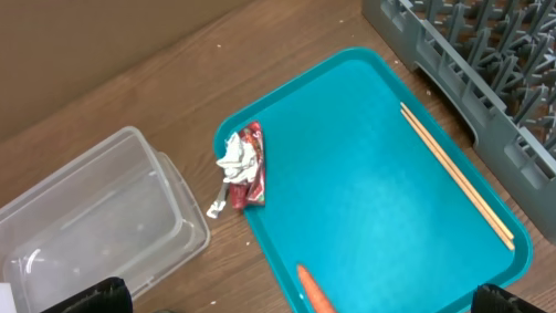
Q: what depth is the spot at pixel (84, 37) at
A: approx. 0.638 meters
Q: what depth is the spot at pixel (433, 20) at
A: approx. 0.554 meters
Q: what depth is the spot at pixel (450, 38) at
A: approx. 0.521 meters
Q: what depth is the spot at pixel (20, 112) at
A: approx. 0.706 meters
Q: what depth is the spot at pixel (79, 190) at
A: approx. 0.566 meters
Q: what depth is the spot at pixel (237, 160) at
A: approx. 0.531 meters
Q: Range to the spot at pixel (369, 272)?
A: approx. 0.457 meters
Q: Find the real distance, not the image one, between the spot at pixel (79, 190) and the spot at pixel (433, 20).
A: approx. 0.609 meters
